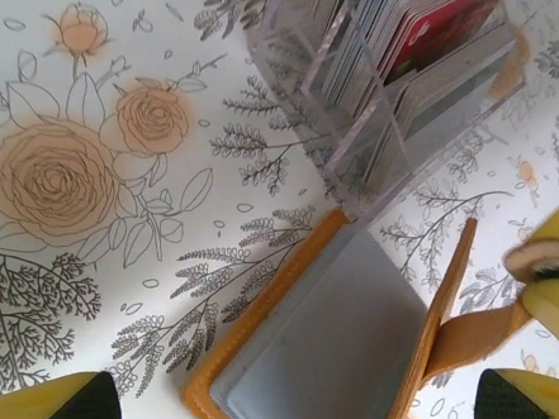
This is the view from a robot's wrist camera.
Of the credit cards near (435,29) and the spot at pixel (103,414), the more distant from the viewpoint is the credit cards near (435,29).
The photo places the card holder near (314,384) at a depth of 7.0 inches.
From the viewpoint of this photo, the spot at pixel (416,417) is 8.7 inches away.
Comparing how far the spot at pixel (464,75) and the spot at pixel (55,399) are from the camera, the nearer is the spot at pixel (55,399).
